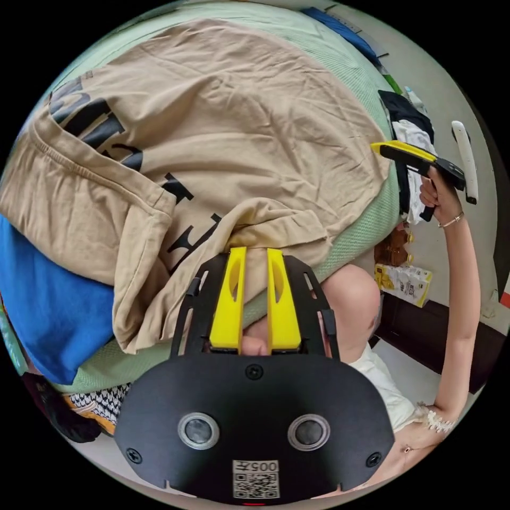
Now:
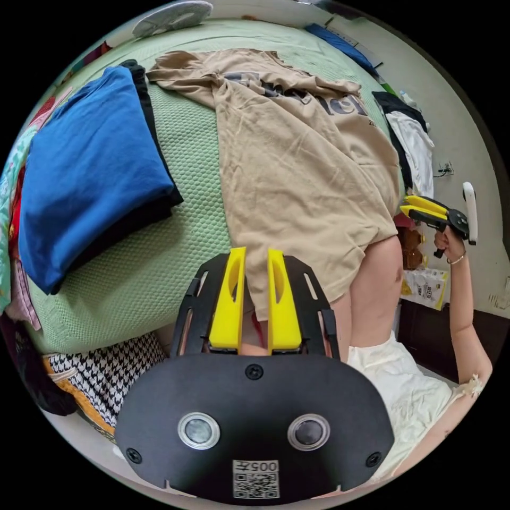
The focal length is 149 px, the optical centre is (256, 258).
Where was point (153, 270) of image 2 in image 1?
[146, 348]
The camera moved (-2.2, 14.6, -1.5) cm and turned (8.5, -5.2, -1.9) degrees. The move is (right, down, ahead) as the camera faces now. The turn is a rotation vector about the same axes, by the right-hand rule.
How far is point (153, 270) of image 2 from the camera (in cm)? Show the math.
Match in image 1: (146, 348)
Lens distortion: too large to triangulate
Depth ≈ 17.9 cm
